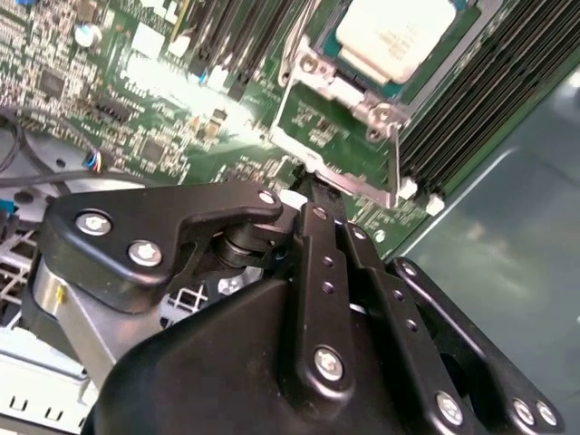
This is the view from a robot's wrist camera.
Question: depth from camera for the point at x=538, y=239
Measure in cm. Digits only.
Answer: 15.6

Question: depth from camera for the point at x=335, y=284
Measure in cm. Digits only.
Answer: 9.0

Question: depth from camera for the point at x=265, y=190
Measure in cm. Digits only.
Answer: 12.3

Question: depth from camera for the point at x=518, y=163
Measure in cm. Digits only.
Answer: 18.5

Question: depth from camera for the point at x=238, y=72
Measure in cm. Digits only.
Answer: 17.4

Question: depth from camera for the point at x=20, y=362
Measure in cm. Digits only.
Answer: 17.9

